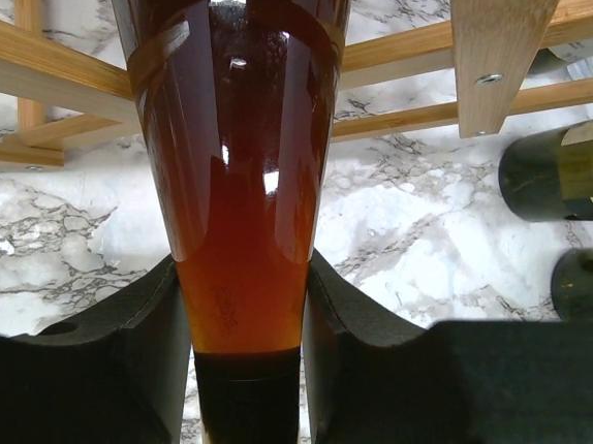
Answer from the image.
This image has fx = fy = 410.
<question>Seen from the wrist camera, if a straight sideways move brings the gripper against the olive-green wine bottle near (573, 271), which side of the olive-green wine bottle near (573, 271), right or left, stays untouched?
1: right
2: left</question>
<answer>1</answer>
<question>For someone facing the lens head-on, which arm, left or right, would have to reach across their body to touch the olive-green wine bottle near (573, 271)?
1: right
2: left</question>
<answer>1</answer>
